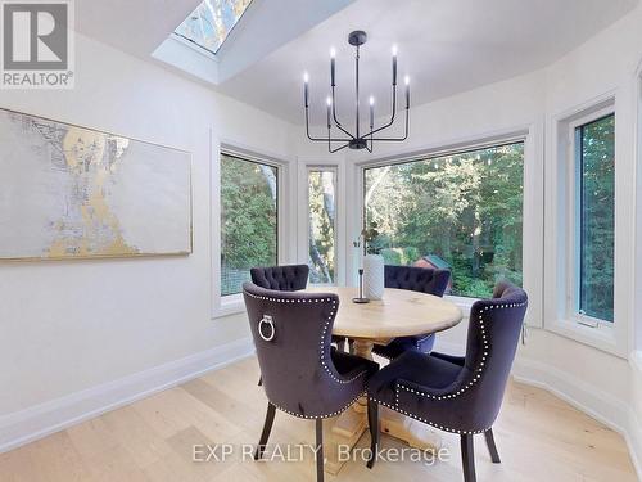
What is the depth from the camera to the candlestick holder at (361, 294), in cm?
193.4
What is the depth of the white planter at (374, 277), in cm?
196.8
